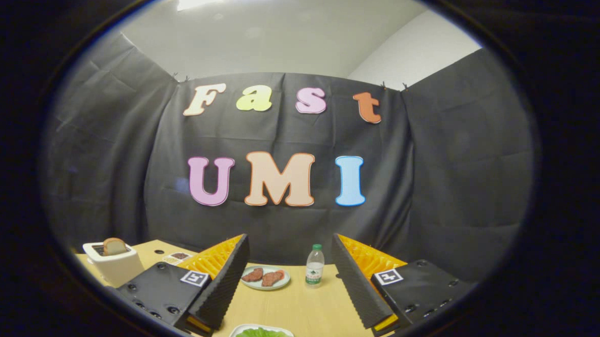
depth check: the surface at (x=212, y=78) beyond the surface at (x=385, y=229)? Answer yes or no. yes
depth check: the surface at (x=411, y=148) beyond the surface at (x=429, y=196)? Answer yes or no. yes
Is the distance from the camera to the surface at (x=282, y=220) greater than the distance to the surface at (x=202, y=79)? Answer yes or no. no
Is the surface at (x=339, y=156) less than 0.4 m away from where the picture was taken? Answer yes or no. no
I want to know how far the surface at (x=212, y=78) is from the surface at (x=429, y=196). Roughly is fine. distance from the surface at (x=212, y=78) to the surface at (x=429, y=196) is roughly 1.69 m
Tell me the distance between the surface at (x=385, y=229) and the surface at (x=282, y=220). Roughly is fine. Measured in 3D, the distance from the surface at (x=385, y=229) to the surface at (x=282, y=220) is 0.57 m.
